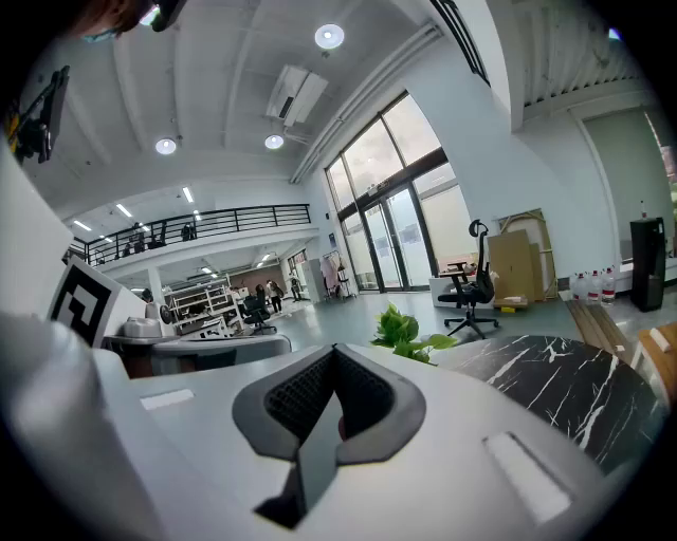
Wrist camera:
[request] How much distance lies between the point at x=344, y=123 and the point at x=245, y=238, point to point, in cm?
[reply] 409.5
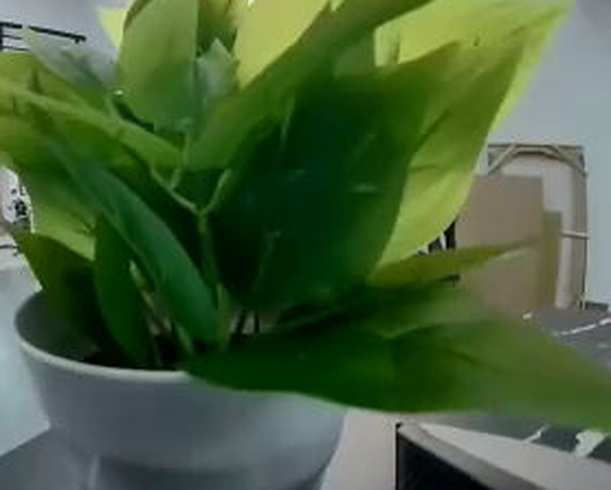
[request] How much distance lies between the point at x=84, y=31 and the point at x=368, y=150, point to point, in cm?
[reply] 581.0
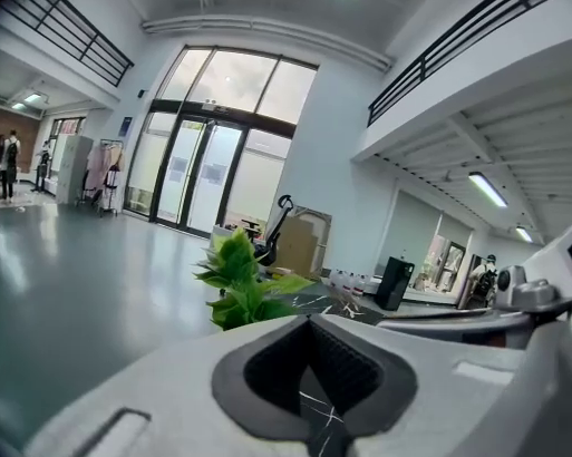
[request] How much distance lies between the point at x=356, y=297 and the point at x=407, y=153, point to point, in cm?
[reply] 293.4
